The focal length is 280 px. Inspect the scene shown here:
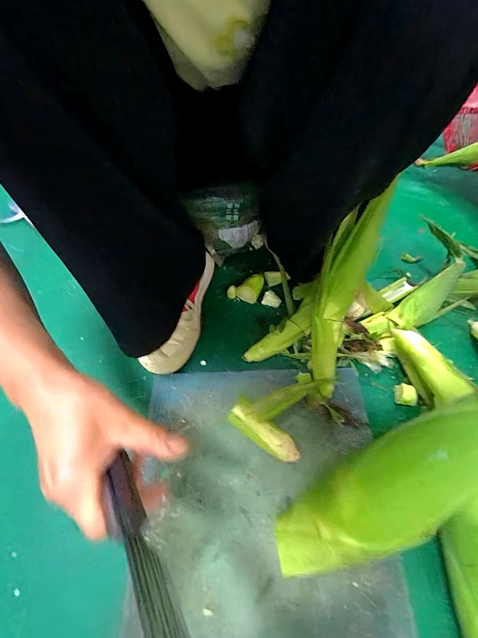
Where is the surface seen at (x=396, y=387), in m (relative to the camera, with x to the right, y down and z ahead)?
(0.240, 0.104, 0.430)

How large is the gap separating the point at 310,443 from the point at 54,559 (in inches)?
13.71

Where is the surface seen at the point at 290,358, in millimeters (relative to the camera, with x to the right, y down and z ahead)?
(83, 64, 455)

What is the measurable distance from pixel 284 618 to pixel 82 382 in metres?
0.33

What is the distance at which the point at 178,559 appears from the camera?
1.059 feet

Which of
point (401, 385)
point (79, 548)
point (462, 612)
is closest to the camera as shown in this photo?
point (462, 612)

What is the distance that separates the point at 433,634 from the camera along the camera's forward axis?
298 mm

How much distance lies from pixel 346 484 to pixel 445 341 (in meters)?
0.37

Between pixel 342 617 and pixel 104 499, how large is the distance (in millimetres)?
307

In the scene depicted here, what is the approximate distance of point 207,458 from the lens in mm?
376

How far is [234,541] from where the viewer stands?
0.33 m

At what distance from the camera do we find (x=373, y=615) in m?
0.30

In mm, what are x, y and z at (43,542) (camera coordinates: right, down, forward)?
(-245, 281, 354)

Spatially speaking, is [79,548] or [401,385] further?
[401,385]

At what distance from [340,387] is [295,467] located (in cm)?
12.9

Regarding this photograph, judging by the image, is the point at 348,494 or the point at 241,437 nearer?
the point at 348,494

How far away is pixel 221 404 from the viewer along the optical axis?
413 mm

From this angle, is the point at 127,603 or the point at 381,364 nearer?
the point at 127,603

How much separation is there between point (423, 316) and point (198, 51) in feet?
1.47

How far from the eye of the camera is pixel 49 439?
19.2cm

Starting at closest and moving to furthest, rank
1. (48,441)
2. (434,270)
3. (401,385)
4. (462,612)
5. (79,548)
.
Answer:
1. (48,441)
2. (462,612)
3. (79,548)
4. (401,385)
5. (434,270)

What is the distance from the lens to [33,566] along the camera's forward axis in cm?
34.5

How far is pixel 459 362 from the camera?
1.502 feet
